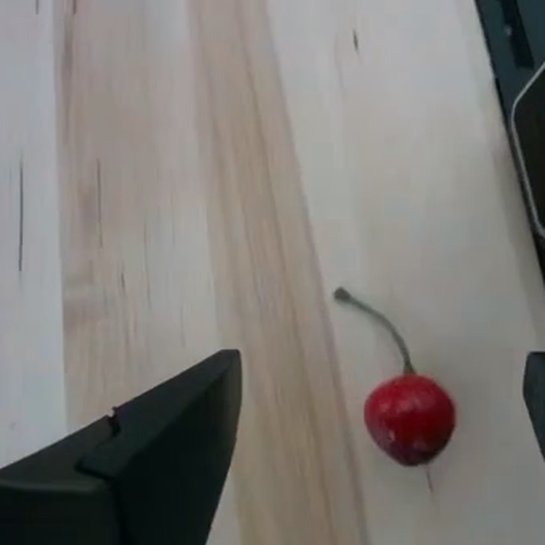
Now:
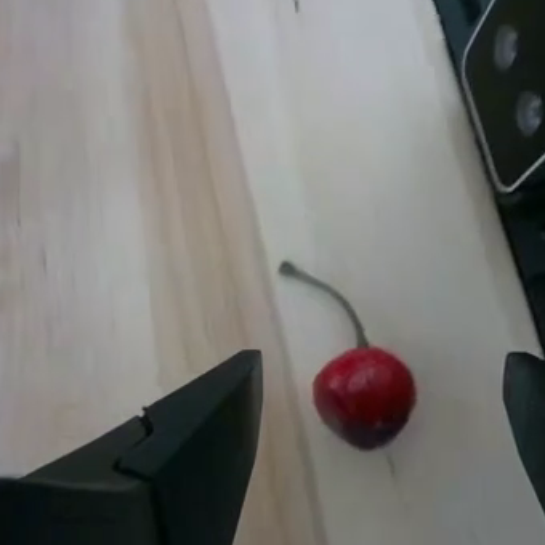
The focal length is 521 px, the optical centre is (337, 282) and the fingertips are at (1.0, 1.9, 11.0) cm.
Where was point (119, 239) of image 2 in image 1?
[189, 259]
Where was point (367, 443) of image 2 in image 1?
[411, 460]
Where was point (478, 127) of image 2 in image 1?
[524, 174]
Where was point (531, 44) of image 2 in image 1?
out of view
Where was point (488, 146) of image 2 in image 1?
[532, 194]
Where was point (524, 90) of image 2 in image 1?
out of view
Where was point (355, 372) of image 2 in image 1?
[401, 396]
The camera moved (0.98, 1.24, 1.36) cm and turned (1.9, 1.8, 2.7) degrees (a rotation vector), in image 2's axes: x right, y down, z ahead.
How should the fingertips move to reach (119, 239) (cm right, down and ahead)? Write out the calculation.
In image 1: (189, 259)
Lens distortion: small
With the camera's turn undone = (189, 259) rotated by (-1.9, -1.8, -2.7) degrees = (171, 284)
Parallax in x = 171 − 119 = 52 px
Pixels from centre = 171 − 337 = -166 px
Depth = (focal length × move right − pixels from centre × move ahead) ÷ parallax = (521 × 0.98 − (-166) × 1.36) ÷ 52 = (510.58 − (-225.76)) ÷ 52 = 736.34 ÷ 52 = 14.2 cm
Right of the camera = (x − centre x) × depth ÷ focal length = (119 − 337) × 14.2 ÷ 521 = -5.9 cm
Down from the camera = (y − centre y) × depth ÷ focal length = (239 − 282) × 14.2 ÷ 521 = -1.2 cm
Offset = (right, down, depth) − fingertips = (-5.9, -1.2, 14.2) − (1.0, 1.9, 11.0) = (-6.9, -3.1, 3.2) cm
Between the fingers? no
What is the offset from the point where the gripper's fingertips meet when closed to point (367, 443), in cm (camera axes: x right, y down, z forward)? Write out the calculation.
In image 1: (411, 460)
Lens distortion: small
With the camera's turn undone = (411, 460) rotated by (-1.9, -1.8, -2.7) degrees = (404, 475)
Parallax in x = 404 − 367 = 37 px
Pixels from centre = 404 − 337 = 67 px
Depth = (focal length × move right − pixels from centre × move ahead) ÷ parallax = (521 × 0.98 − 67 × 1.36) ÷ 37 = (510.58 − 91.12) ÷ 37 = 419.46 ÷ 37 = 11.3 cm
Right of the camera = (x − centre x) × depth ÷ focal length = (367 − 337) × 11.3 ÷ 521 = 0.7 cm
Down from the camera = (y − centre y) × depth ÷ focal length = (443 − 282) × 11.3 ÷ 521 = 3.5 cm
Offset = (right, down, depth) − fingertips = (0.7, 3.5, 11.3) − (1.0, 1.9, 11.0) = (-0.3, 1.6, 0.3) cm
Between the fingers? maybe
